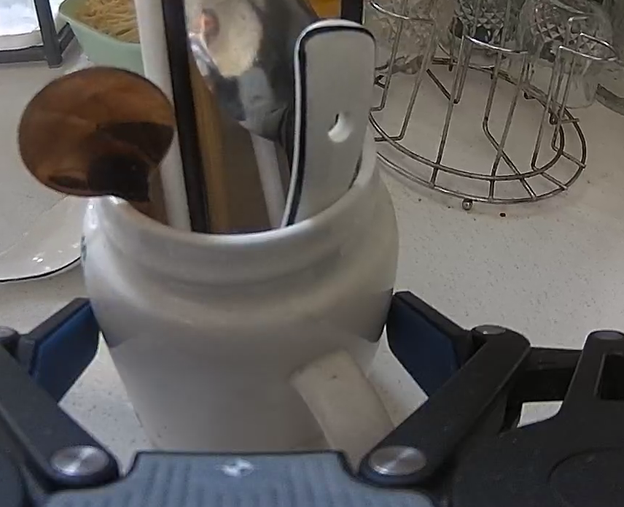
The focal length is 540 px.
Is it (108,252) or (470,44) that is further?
(470,44)

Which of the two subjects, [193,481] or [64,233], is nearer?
[193,481]

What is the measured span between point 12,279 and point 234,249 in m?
0.196

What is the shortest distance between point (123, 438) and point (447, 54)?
35.0 cm

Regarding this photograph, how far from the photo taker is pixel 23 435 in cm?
6.1

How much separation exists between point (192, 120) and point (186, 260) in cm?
3.4

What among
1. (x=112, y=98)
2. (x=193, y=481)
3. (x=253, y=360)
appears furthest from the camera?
(x=253, y=360)

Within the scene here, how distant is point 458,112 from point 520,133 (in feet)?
0.152

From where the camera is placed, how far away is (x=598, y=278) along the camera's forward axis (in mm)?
265

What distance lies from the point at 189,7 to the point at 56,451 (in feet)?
0.295

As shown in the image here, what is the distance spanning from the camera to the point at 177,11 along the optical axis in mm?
108

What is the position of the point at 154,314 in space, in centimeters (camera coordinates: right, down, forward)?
(-3.0, 1.2, 10.2)

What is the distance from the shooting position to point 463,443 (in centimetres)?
6.9

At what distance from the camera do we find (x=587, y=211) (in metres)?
0.300

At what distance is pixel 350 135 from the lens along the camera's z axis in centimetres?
9.9

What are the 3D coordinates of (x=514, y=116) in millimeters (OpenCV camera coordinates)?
(147, -92, 356)

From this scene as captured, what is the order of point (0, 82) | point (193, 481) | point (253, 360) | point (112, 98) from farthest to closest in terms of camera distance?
point (0, 82)
point (253, 360)
point (112, 98)
point (193, 481)

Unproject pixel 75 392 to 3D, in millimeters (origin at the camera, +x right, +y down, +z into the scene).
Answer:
(-98, 62, 208)

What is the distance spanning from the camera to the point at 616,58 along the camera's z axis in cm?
31.5

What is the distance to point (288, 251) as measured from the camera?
100 millimetres

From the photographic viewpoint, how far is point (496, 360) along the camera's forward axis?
8.5 centimetres

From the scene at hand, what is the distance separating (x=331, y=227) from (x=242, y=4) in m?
0.050
